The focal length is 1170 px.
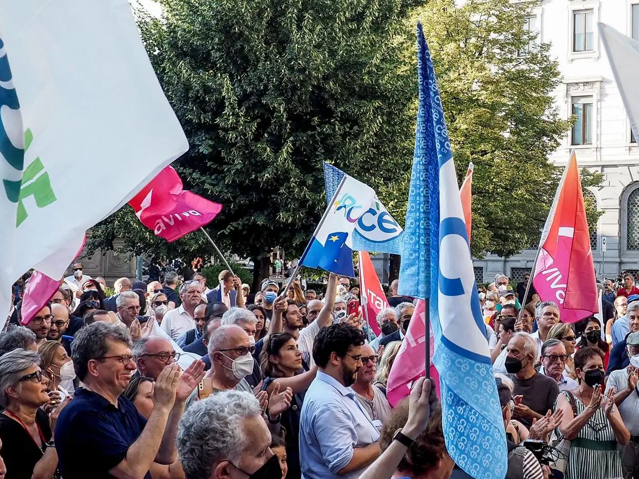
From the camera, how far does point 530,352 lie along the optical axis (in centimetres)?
836

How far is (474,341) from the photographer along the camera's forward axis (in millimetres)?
4584

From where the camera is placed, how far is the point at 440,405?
15.2 feet

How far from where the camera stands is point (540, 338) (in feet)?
39.5

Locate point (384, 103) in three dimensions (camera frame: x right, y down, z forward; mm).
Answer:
(1339, -2816, 24150)

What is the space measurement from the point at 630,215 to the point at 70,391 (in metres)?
38.3

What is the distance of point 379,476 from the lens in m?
4.21

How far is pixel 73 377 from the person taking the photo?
29.2 ft

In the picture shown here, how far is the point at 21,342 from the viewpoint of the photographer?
24.1ft

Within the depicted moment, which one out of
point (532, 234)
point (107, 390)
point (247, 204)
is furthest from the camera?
point (532, 234)

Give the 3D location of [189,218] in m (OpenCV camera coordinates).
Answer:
(-1.43, -0.24, 13.44)

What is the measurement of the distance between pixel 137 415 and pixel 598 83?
138 ft

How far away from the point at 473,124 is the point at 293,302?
24097 mm

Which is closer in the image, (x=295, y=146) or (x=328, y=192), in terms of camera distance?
(x=328, y=192)

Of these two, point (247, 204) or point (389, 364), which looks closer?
point (389, 364)

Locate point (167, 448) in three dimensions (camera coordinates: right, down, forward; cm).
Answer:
(-68, 95, 553)

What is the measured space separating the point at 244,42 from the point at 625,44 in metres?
18.4

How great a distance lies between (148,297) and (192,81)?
26.0 ft

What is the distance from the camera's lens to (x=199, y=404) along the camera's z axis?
380cm

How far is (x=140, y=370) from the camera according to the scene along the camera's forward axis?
20.7 feet

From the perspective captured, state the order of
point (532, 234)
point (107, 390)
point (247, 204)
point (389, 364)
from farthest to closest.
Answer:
point (532, 234), point (247, 204), point (389, 364), point (107, 390)

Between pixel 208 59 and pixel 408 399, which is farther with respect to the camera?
pixel 208 59

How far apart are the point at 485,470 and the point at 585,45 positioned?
142 ft
